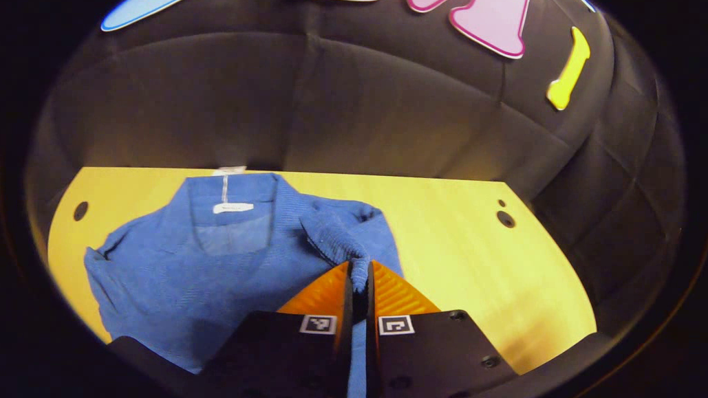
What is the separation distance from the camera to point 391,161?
0.376 metres

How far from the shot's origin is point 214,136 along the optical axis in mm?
268

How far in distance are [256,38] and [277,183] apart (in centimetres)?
21.1

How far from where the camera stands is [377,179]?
0.383 m

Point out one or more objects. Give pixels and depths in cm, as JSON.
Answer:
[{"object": "blue garment", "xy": [193, 266], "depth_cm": 17.3}, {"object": "yellow wooden table", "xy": [469, 259], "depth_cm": 27.6}]

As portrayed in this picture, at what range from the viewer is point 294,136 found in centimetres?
30.2

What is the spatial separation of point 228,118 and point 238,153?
0.070m

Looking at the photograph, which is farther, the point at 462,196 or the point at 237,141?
the point at 462,196

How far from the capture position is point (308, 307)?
9.0 centimetres

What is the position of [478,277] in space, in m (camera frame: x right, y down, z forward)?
(0.170, 0.125, 0.251)

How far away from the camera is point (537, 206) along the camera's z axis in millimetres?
515

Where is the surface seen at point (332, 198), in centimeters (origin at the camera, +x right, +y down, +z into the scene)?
(-3.1, -0.1, 31.6)

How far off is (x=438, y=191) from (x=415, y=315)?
1.188 ft

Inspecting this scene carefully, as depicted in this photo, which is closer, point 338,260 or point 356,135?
point 338,260

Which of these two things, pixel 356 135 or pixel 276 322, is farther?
pixel 356 135

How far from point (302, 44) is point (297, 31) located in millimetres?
21

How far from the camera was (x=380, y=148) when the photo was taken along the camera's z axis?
0.347 metres

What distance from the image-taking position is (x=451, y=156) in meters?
0.394
